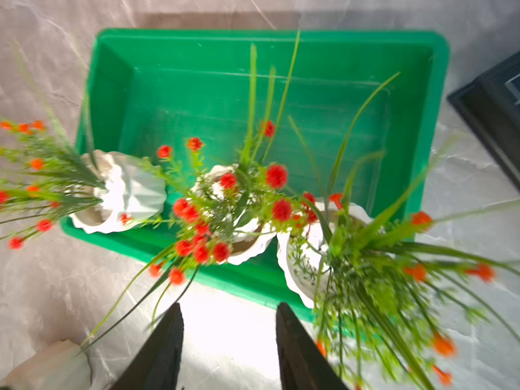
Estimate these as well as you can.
the ribbed white pot at (133, 195) lateral side vs the fingertips: Left.
forward fingertip travel left to the ribbed white pot at (133, 195): 0.152 m.
